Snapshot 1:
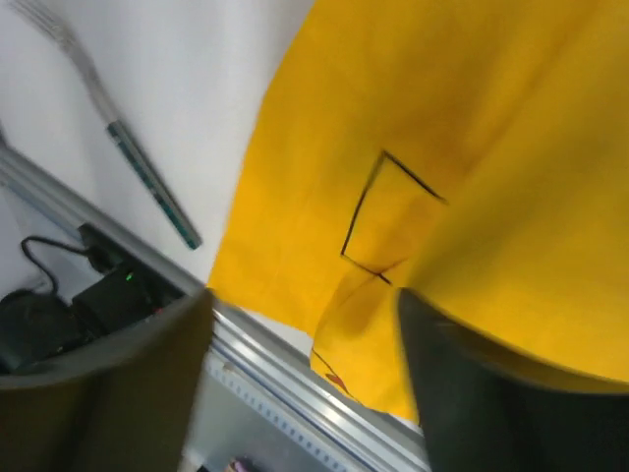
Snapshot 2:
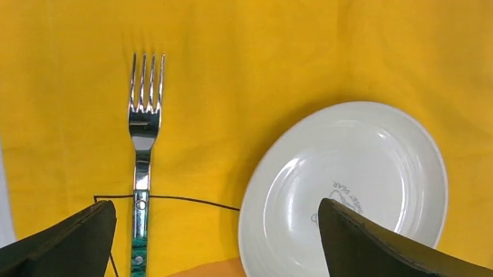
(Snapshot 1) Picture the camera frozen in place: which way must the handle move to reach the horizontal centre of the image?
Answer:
Right
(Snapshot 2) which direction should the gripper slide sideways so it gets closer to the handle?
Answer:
Left
